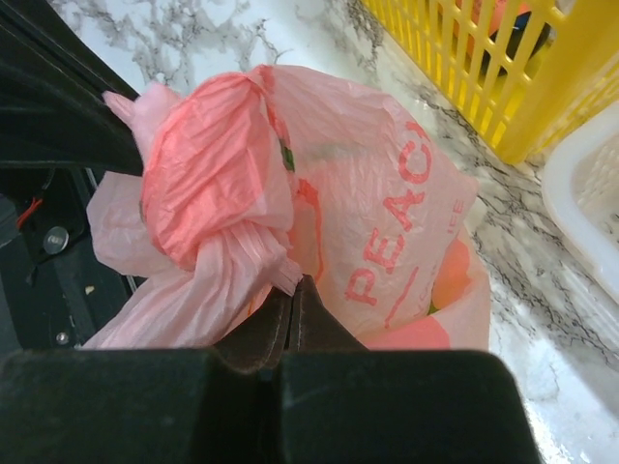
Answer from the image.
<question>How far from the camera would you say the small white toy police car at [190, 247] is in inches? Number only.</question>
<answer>not in view</answer>
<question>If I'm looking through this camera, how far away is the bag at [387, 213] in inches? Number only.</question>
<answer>5.8</answer>
